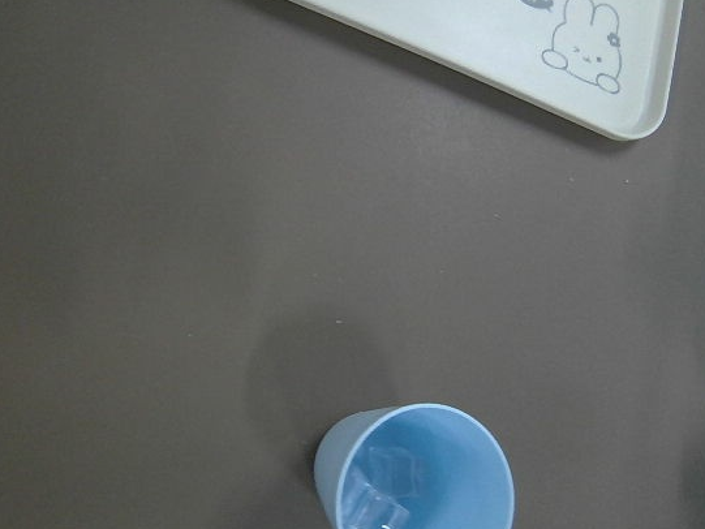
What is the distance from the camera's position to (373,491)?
306mm

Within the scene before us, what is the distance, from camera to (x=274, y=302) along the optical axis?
319 mm

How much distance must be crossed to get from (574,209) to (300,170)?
17.4 centimetres

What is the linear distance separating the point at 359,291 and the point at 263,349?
61mm

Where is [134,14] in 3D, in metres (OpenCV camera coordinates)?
(-0.116, -0.133, 0.322)

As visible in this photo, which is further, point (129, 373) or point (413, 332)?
point (413, 332)

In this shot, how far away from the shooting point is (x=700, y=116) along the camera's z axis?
42.2 centimetres

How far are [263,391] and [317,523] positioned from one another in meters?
0.07

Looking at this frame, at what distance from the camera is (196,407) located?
0.985ft

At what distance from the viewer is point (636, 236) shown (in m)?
0.39

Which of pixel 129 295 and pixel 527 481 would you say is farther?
pixel 527 481

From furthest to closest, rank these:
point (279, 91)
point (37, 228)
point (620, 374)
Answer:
point (620, 374) → point (279, 91) → point (37, 228)

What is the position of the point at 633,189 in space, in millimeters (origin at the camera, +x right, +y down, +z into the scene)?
(183, -49, 396)

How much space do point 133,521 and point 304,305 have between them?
0.13 metres

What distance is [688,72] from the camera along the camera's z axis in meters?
0.43

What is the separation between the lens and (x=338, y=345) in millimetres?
325

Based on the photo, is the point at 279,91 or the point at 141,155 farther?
the point at 279,91

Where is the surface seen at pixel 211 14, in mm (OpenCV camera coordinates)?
(-78, -138, 334)

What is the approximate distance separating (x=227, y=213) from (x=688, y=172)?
0.31 m

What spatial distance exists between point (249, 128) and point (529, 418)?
228 millimetres

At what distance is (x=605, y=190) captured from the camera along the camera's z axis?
0.39 metres

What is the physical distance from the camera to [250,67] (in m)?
0.34

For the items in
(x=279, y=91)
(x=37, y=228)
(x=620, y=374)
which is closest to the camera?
(x=37, y=228)
